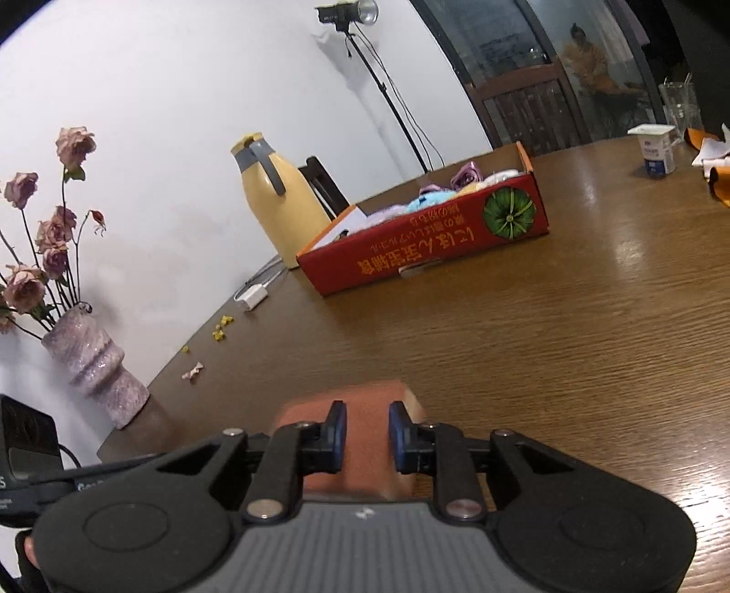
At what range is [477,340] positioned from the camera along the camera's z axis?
25.1 cm

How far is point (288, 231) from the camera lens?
690mm

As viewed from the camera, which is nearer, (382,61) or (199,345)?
(199,345)

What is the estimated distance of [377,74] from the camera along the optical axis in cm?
155.1

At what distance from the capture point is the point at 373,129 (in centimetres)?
184.8

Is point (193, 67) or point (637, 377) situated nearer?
point (637, 377)

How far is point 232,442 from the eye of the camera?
0.277 feet

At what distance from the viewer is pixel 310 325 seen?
0.434 meters

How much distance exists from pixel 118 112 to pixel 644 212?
1.169 m

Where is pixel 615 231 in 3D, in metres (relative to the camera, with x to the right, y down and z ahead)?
(0.248, -0.098, 0.260)

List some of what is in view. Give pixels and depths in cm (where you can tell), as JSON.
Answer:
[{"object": "yoghurt cup", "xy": [657, 151]}, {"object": "red cardboard box", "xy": [424, 256], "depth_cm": 39.5}, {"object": "yellow jug", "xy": [269, 201], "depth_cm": 65.4}]

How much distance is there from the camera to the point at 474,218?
34.1 cm

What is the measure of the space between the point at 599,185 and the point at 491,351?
0.337 metres

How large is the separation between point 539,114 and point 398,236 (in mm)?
1160

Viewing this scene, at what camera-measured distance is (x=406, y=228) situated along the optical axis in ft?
1.239

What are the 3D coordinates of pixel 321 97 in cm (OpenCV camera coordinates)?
(-23.1, -120.9, 145.0)

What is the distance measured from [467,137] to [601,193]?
171.0 centimetres

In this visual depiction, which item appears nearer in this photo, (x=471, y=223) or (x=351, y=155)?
(x=471, y=223)
